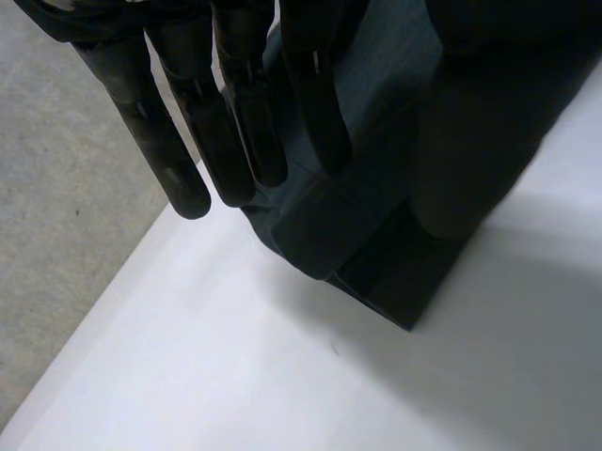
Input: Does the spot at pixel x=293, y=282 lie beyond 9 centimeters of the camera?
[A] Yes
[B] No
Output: [A]
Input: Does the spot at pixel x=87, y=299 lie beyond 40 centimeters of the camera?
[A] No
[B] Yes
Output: [B]
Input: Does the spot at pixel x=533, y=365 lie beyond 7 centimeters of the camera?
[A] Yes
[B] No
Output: [A]
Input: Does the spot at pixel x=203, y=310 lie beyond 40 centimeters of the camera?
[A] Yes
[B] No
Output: [B]
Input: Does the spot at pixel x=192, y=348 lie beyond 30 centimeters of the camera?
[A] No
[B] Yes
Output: [A]
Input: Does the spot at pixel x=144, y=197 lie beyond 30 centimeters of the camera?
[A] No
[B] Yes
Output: [B]
